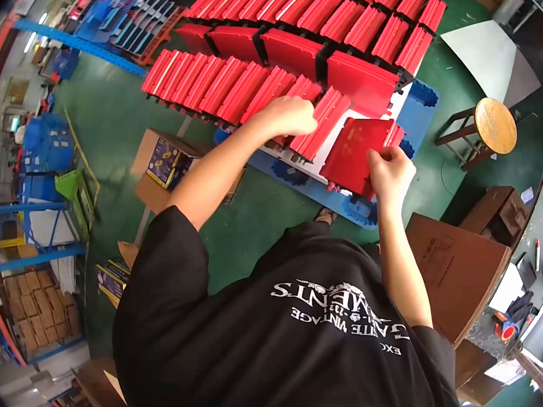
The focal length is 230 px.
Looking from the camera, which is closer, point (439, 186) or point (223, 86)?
point (223, 86)

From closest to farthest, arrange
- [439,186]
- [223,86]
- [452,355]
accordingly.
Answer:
1. [452,355]
2. [223,86]
3. [439,186]

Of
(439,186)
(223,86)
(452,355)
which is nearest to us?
(452,355)

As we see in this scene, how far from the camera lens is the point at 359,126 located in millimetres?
532

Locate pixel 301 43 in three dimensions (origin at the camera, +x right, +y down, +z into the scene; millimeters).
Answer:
(63, -409, 478)

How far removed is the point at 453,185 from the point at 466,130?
0.407 m

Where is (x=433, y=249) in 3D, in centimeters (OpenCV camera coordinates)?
(80.9, 23.3, 93.1)

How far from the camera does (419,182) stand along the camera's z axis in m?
1.267

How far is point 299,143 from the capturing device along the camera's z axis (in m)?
0.473

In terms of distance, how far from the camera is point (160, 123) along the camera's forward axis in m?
1.884

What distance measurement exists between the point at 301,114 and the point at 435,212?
1347 millimetres

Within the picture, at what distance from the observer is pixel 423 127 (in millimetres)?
1119

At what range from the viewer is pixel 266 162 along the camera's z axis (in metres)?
1.445

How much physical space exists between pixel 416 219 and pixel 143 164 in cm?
177.7

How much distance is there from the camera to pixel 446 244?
852 millimetres

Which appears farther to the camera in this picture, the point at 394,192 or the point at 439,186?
the point at 439,186

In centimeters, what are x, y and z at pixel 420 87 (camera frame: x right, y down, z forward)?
(90.8, -75.6, 109.3)

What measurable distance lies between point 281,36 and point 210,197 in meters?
0.465

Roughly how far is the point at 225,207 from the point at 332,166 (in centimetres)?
122.1

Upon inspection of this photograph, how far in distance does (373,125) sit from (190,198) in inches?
18.20

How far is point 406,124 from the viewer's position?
1157 mm

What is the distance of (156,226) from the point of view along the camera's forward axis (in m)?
0.299
